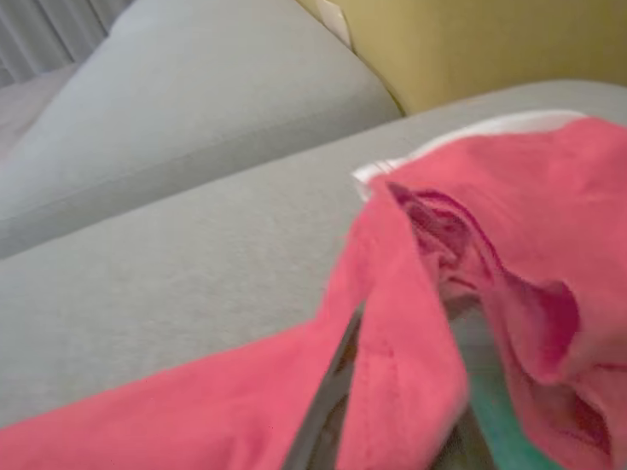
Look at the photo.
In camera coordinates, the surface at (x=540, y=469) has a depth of 12.0 centimeters.
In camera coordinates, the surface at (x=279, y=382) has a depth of 16.1 centimeters.
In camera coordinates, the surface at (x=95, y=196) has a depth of 53.7 centimeters.
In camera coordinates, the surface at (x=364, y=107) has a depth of 54.8 centimeters.
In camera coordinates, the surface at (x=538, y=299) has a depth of 12.7 centimeters.
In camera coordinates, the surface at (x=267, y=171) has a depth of 35.5 centimeters.
